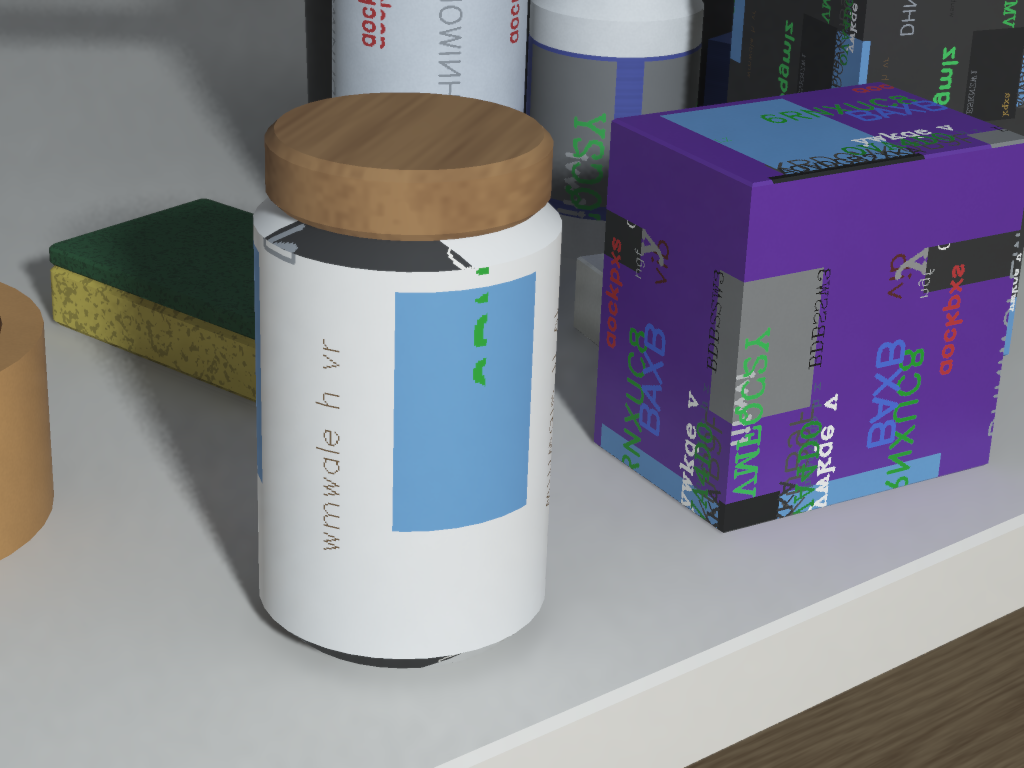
estimated 3D distance, the box at <804, 297> to the spot at pixel <991, 99> (centimetres) = 12.9
the box at <804, 297> depth (centimetres) = 51.4
measured depth of the jar at <405, 374> (centimetres) = 43.0
the spot at pixel <301, 60> z distance from camera (centimetres) = 94.0
the spot at pixel <550, 232> z-depth (centimetres) = 44.3
the spot at pixel <153, 533> depth value (centimetres) = 52.0
the spot at pixel <381, 643> distance from lens (centimetres) = 45.6
the spot at pixel <993, 74> range from camera (centimetres) = 60.2
